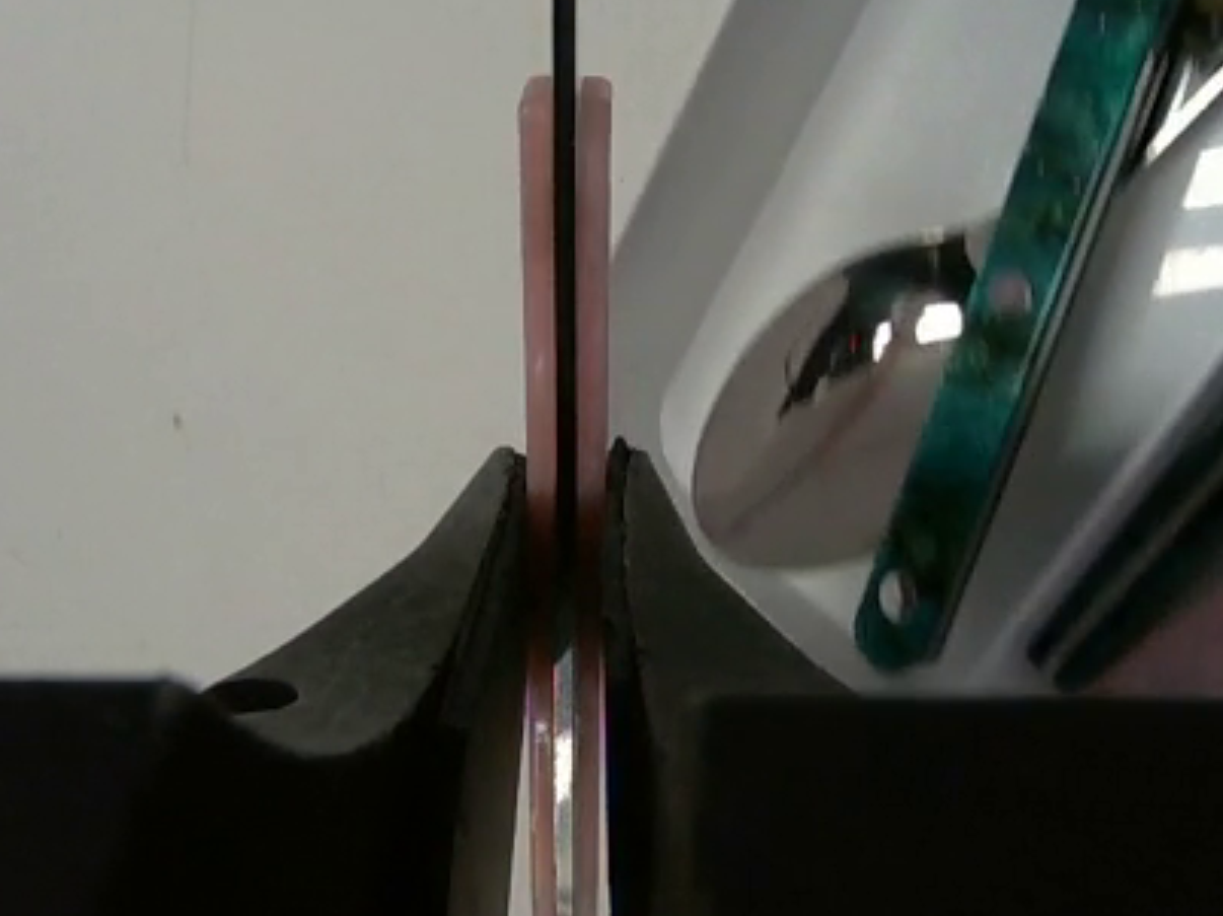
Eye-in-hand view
> The small spoon length?
Approximately 5.6 cm.
